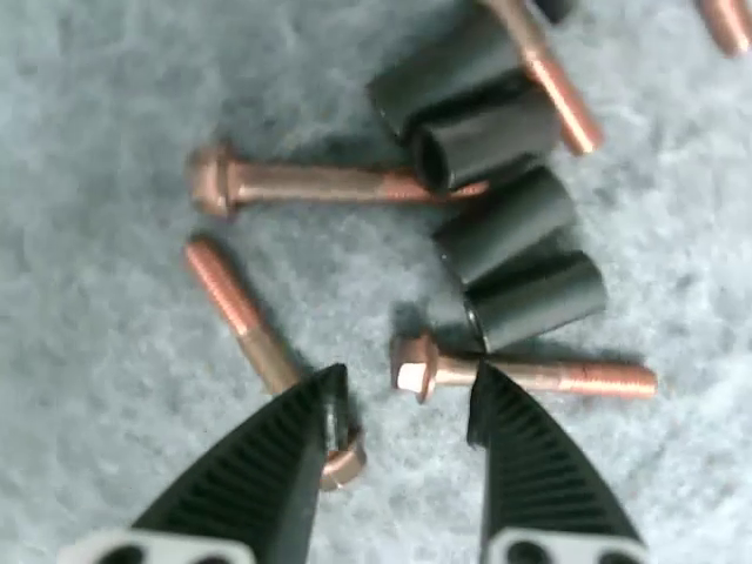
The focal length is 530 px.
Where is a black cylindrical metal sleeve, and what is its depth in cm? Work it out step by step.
Position in the image: (521, 311)
Edge pixels: (474, 326), (601, 277)
Span in pixels = √((601 - 474)² + (326 - 277)²) = 136 px
Actual span ≈ 3.4 cm
Depth = focal length × actual span / span in pixels = 530 × 3.4 / 136 = 13.2 cm
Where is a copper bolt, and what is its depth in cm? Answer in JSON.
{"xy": [421, 369], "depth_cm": 13.4}
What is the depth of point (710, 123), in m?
0.14
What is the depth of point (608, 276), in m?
0.15
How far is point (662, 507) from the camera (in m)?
0.16
